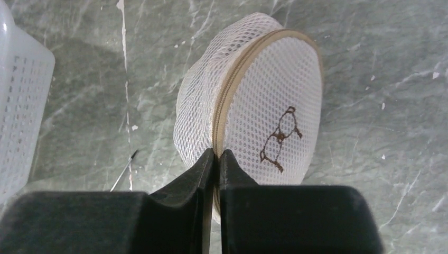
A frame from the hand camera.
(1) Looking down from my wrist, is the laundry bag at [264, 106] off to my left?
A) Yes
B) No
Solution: B
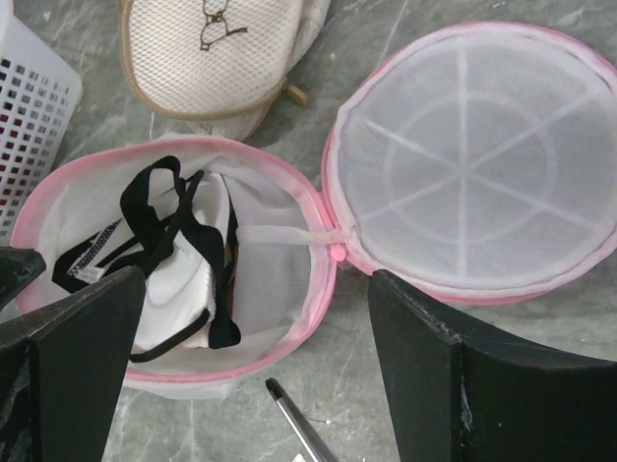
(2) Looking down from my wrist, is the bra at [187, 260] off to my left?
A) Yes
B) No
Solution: A
